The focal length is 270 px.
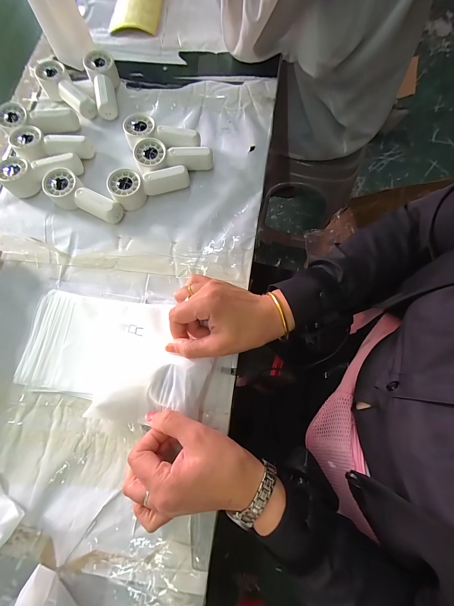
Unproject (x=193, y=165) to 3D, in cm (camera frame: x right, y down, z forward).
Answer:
(-5.0, -20.1, 39.1)

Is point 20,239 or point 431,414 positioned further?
point 20,239

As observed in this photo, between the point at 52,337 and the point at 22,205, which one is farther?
the point at 22,205

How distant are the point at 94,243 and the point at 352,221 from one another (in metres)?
0.62

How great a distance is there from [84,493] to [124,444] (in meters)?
0.06

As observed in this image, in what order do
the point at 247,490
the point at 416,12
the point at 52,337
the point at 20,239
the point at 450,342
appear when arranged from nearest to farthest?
the point at 450,342 < the point at 247,490 < the point at 52,337 < the point at 20,239 < the point at 416,12

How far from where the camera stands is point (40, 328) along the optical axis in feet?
1.12

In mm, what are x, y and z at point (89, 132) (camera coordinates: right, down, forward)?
(-221, -275, 432)

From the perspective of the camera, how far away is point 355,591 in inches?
9.00

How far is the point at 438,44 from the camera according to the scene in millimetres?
1363

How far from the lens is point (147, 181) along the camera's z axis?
0.37 m

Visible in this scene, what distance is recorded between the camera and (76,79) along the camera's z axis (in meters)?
0.47

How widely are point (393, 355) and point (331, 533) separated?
17.8 cm

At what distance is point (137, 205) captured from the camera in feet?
1.26

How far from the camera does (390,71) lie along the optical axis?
489mm

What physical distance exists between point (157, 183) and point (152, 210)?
0.04 m

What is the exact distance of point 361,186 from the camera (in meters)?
1.23

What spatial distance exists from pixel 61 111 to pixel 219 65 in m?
0.28

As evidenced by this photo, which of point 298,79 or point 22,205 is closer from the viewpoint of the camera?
point 22,205

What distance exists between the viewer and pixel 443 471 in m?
0.17

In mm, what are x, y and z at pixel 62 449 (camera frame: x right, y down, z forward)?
(-188, 167, 305)

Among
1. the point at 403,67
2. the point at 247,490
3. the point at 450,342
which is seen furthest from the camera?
the point at 403,67

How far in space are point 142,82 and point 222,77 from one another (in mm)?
139
